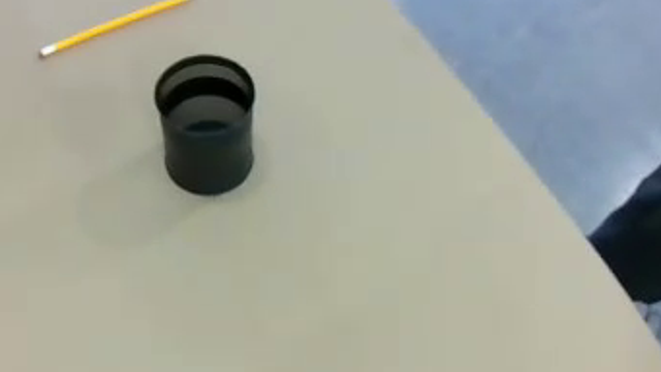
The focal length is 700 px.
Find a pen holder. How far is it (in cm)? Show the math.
Position in the image: (202, 95)
Edges: (205, 55), (205, 194)
Size in the image = 194 − 55 = 139 px
True size ≈ 12.2 cm
Distance = focal length × true size / size in the image = 700 × 12.2 / 139 = 61.4 cm
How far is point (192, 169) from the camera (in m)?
0.598
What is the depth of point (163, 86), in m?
0.575
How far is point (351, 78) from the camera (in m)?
0.695
